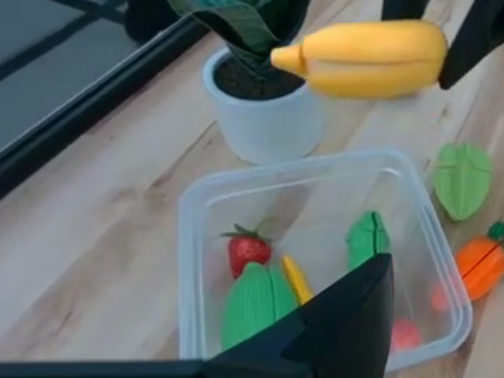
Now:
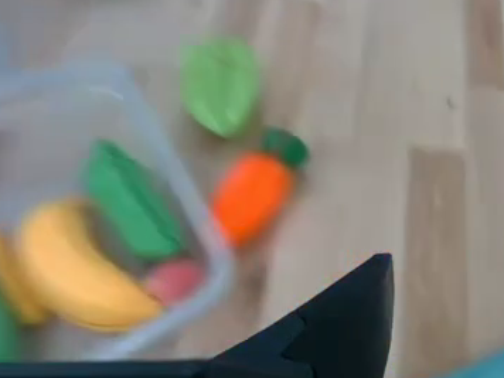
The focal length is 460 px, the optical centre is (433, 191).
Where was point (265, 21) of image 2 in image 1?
[495, 135]
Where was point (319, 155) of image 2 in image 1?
out of view
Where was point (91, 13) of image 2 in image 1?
[374, 111]
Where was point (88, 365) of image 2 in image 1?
on the gripper
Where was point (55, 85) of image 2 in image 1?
[365, 161]
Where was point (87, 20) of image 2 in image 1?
[370, 115]
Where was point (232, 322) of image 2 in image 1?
[440, 375]
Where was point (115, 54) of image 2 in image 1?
[385, 143]
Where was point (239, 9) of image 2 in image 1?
[477, 122]
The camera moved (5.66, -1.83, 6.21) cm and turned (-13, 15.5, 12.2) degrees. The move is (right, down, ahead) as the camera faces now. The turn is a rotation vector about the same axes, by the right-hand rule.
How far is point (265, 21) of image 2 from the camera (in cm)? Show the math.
In image 1: (495, 135)
Lens distortion: small
Corrected for the turn = (495, 135) rotated by (13, -15.5, -12.2) degrees = (344, 25)
Disparity in x = 344 - 265 = 79 px
Pixels from centre = 344 - 433 = -89 px
Depth = (focal length × move right - pixels from centre × move ahead) / disparity = (460 × 5.66 - (-89) × 6.21) / 79 = (2603.6 - (-552.69)) / 79 = 3156.29 / 79 = 40.0 cm
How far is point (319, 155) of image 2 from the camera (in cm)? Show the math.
In image 1: out of view, so can't triangulate
Depth ≈ 34.5 cm
